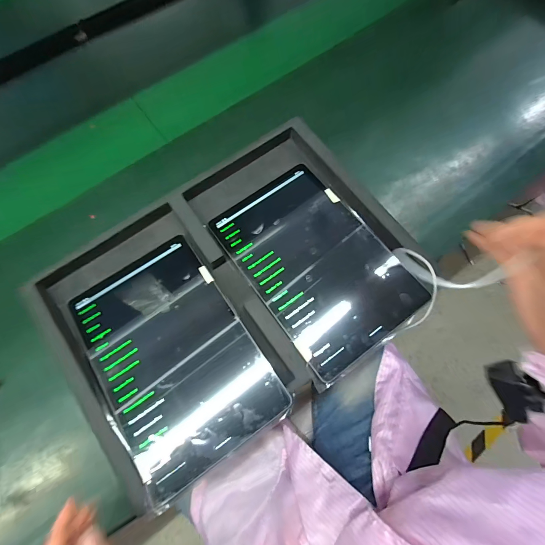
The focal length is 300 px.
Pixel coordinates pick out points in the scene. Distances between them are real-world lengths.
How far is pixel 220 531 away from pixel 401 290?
0.473 metres

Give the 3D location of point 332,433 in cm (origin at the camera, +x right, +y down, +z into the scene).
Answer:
(10.3, 27.4, 51.5)

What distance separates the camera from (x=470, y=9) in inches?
23.66

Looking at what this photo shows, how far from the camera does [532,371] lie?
0.319 meters

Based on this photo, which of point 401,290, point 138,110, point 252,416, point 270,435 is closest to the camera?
point 252,416

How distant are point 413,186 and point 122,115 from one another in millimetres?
478

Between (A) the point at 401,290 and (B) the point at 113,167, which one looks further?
(B) the point at 113,167

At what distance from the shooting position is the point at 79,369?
1.110 ft

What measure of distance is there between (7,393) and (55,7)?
0.911 meters

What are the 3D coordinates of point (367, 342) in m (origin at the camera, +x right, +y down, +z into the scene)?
(0.108, 0.080, 0.341)

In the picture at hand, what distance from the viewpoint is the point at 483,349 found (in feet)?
3.430

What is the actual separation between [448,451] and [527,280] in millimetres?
328

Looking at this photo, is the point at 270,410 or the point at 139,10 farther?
the point at 139,10

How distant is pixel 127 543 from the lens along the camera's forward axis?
88.4 cm

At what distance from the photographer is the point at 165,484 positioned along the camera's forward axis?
30.4 cm

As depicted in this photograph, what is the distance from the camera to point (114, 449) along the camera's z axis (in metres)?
0.317

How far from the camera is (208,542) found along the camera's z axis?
1.565ft

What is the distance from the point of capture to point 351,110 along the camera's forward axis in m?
0.917

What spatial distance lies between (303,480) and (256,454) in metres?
0.118

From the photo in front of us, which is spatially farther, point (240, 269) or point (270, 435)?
point (270, 435)

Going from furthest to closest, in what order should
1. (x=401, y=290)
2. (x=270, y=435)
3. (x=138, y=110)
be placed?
(x=270, y=435)
(x=138, y=110)
(x=401, y=290)

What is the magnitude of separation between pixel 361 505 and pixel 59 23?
3.956ft

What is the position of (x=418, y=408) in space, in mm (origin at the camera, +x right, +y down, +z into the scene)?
(244, 226, 503)
